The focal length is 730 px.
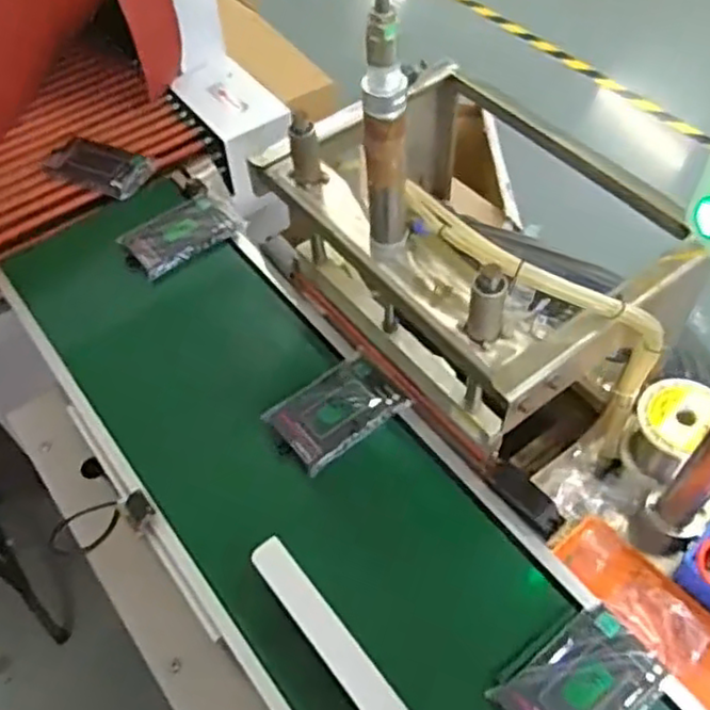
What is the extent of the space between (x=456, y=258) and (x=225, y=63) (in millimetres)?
687

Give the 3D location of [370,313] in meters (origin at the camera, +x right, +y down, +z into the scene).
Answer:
(0.017, -0.046, 0.809)

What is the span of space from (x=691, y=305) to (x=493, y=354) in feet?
2.359

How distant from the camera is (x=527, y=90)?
2459 millimetres

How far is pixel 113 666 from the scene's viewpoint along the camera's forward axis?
1.430m

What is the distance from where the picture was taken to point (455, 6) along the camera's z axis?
2.442m

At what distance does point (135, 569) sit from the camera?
802 mm

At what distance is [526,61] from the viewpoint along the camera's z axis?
7.954ft

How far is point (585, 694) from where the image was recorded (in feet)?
2.033

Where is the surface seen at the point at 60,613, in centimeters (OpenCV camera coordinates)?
(-58.3, 51.2, 144.3)

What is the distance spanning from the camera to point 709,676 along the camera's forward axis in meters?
0.710

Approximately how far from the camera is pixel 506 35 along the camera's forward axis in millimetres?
2411

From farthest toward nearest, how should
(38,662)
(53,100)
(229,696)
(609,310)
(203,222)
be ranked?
1. (38,662)
2. (53,100)
3. (203,222)
4. (229,696)
5. (609,310)

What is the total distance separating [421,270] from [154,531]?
377 mm

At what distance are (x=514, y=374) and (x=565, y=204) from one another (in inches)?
51.11

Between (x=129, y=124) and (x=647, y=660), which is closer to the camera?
(x=647, y=660)

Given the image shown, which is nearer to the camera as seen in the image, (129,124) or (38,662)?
(129,124)

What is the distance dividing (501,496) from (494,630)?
132 mm

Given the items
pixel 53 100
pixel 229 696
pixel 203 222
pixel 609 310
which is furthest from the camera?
pixel 53 100

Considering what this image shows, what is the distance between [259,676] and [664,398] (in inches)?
19.87

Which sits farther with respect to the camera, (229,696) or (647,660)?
(229,696)

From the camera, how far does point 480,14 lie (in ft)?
7.917

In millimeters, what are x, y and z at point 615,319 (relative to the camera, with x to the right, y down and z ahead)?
(220, -30, 615)
